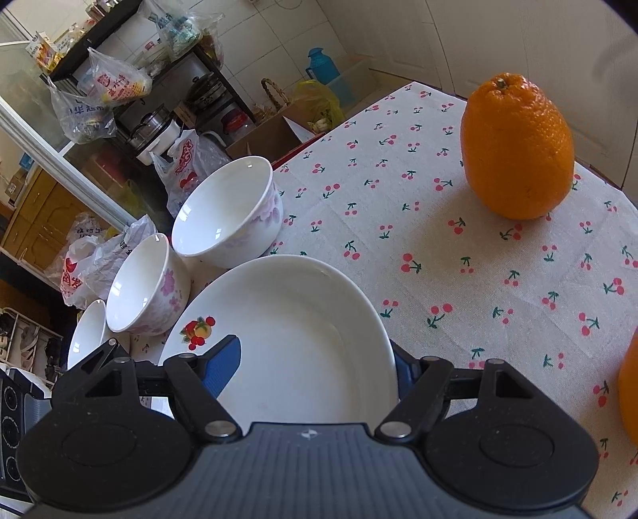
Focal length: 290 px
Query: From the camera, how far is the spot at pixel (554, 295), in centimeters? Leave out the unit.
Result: 13.1
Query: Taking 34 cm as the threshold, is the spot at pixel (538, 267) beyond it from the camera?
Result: no
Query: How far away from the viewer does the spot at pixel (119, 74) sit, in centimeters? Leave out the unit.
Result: 79.7
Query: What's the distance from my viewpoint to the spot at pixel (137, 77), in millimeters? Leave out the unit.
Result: 843
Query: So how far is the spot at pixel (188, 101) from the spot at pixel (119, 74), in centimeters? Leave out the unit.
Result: 44.7
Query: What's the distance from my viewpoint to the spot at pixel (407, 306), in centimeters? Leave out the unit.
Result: 17.9
